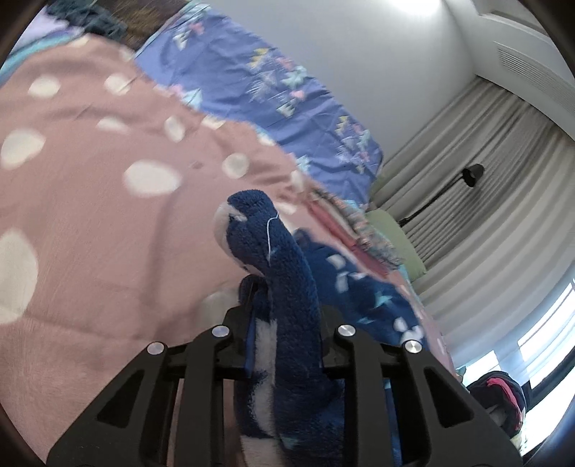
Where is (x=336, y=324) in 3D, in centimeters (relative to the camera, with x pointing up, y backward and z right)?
(-3.9, -8.6, 2.2)

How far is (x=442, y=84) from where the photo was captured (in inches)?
45.29

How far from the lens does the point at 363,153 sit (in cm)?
127.5

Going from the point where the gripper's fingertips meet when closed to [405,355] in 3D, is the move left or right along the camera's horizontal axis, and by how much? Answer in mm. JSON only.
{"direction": "right", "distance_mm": 44}

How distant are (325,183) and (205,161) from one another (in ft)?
2.564

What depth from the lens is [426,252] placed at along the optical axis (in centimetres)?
121.9

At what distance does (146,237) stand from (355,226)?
0.451 metres

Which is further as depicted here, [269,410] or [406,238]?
[406,238]

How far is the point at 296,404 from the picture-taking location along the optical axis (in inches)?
2.70

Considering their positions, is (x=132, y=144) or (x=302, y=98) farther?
(x=302, y=98)

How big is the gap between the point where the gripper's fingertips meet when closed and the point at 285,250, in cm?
3.9

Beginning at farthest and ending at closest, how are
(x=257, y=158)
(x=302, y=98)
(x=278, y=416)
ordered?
(x=302, y=98)
(x=257, y=158)
(x=278, y=416)

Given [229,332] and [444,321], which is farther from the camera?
[444,321]

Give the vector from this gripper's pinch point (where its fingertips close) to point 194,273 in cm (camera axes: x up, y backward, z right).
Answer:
(-0.2, -5.3, -8.0)

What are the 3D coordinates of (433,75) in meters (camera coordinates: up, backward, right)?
(1.226, -1.090, 1.157)

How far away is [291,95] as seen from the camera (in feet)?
3.016

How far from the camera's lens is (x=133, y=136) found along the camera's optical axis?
0.294 meters

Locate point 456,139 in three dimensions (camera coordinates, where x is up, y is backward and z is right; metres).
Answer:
(0.722, -1.208, 1.329)

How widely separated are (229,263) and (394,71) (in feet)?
5.325

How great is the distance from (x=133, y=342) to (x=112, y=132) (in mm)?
312

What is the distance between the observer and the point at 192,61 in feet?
2.119

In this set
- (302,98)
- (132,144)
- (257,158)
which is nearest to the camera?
(132,144)

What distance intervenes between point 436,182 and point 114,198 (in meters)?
1.759

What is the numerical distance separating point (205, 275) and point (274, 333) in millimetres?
126

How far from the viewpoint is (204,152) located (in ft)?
1.683

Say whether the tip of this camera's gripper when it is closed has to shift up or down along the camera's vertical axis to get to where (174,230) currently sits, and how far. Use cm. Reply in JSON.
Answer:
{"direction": "up", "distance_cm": 3.7}

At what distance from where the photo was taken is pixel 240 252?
0.109 m
